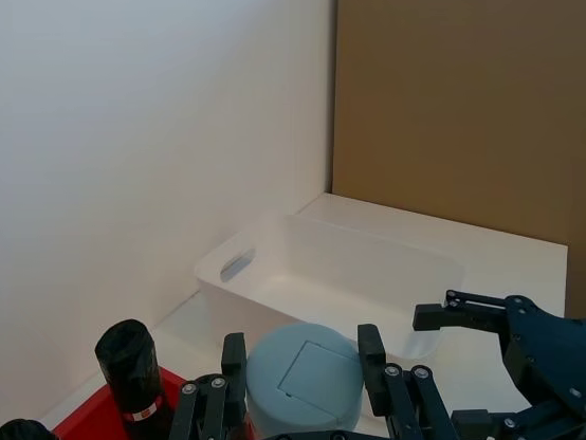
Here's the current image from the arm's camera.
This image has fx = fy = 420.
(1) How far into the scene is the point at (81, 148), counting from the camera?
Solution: 43.9 cm
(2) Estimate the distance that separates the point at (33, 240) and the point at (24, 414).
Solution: 19.6 cm
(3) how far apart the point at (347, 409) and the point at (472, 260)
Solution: 65.0 cm
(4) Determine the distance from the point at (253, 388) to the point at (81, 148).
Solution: 37.0 cm
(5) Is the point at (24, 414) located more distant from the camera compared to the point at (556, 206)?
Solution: no
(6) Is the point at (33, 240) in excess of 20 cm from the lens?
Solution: yes
